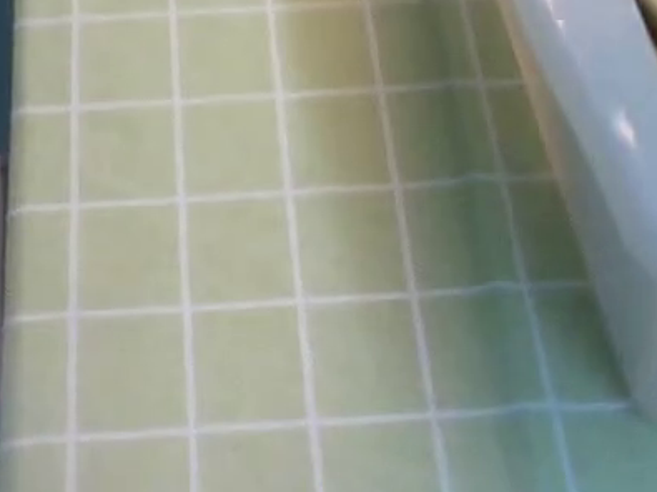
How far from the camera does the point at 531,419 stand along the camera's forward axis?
1.584ft

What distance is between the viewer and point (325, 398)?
487 millimetres

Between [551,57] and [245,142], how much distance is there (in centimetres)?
16.9

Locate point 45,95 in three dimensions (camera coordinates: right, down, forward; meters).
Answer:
(-0.107, -0.057, 0.562)

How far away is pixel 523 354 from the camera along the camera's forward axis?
1.630 feet

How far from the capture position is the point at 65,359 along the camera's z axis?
0.494m

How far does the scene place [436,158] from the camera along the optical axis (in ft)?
1.786

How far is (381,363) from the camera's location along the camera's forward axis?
0.494 meters

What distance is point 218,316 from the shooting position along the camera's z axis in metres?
0.505

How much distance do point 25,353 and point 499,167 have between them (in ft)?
0.589

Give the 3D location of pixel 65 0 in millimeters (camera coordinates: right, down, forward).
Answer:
(-105, -98, 592)

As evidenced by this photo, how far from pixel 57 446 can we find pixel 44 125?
13.4cm

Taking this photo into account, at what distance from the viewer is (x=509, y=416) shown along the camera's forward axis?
484mm

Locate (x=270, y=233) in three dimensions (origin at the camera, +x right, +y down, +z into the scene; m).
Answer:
(-0.020, -0.004, 0.526)

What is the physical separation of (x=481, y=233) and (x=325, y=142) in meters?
0.068

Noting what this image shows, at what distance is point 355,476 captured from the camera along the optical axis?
47.1cm
